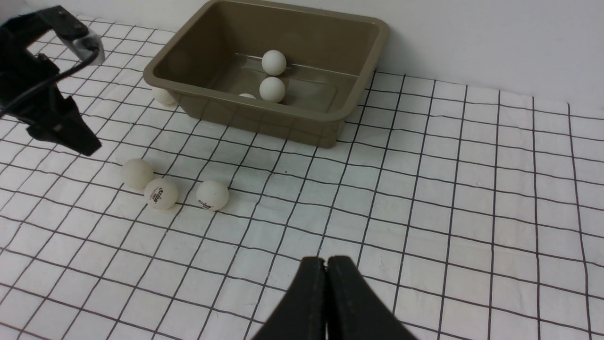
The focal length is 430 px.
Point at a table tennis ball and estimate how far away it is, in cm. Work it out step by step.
Pixel: (271, 85)
Opposite edges: (259, 86), (285, 92)
Size in pixels = sqrt((285 - 259)^2 + (92 - 86)^2) = 27 px
Real size ≈ 4.0 cm
Distance = focal length * real size / size in pixels = 430 * 4.0 / 27 = 63.7 cm
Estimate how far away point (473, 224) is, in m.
0.513
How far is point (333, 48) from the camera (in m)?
0.685
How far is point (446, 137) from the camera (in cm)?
60.5
